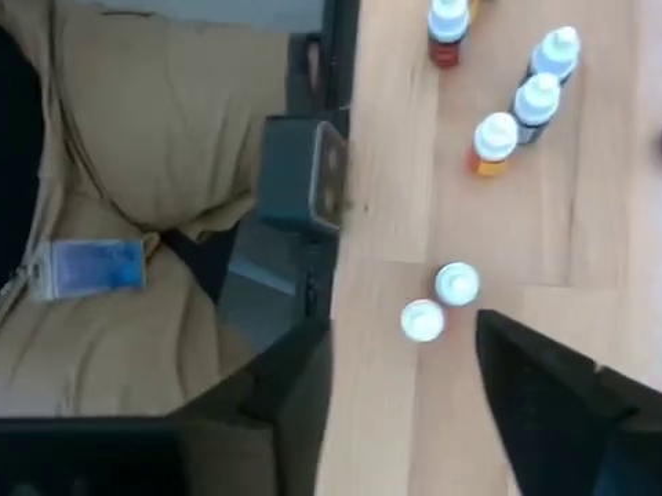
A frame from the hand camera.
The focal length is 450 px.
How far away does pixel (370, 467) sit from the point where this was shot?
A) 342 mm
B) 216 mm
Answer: B
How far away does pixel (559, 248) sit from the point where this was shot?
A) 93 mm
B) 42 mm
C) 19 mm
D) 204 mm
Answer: D
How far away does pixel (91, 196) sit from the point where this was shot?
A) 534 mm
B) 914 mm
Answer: A
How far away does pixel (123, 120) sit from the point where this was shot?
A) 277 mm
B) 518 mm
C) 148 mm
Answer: B
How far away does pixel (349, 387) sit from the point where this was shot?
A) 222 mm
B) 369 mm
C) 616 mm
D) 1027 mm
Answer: A
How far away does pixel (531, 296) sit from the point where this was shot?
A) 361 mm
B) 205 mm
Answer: B
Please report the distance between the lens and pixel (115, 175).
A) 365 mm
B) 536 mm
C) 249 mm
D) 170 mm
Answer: B
